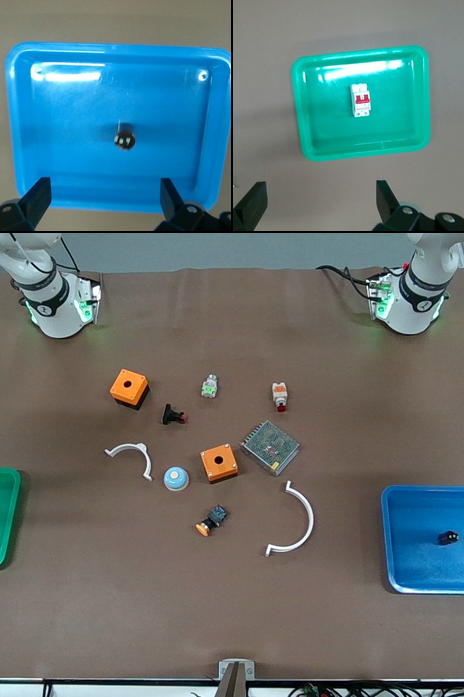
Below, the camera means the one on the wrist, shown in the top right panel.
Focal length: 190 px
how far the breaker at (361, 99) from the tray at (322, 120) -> The Euclidean distance from the breaker at (361, 99) to the tray at (322, 120) measures 127 millimeters.
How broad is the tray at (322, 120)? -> Width-wise, the tray at (322, 120) comes in at 334 millimeters.
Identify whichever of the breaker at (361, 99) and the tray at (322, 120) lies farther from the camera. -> Of the breaker at (361, 99) and the tray at (322, 120), the more remote from the camera is the tray.
